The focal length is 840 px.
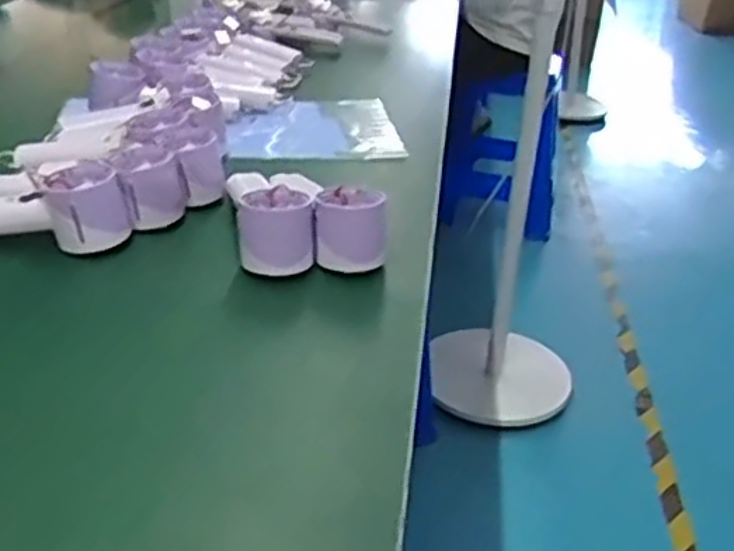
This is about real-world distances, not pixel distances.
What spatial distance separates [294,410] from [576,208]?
2.159 m

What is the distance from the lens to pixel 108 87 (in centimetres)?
98.1

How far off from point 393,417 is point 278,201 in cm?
24.5

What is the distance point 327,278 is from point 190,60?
49.5cm

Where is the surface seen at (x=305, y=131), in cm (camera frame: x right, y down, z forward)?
(-7.4, -17.6, 104.3)

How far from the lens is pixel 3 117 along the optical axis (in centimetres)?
196.6

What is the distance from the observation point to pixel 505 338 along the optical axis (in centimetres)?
184.7

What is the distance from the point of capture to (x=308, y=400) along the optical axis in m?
0.572

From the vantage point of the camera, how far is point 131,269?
28.86 inches

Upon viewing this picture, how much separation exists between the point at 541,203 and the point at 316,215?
1701mm

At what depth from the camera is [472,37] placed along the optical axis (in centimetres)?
215.5

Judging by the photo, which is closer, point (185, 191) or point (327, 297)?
point (327, 297)

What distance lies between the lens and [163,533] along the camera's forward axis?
0.477 meters

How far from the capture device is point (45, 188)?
28.52 inches

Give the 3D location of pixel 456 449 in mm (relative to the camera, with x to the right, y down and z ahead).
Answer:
(170, 328, 1567)

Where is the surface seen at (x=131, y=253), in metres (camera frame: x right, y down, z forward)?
(-0.207, -0.019, 0.753)

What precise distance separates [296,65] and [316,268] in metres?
0.564

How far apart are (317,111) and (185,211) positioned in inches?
13.14

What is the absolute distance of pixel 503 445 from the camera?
5.254 feet
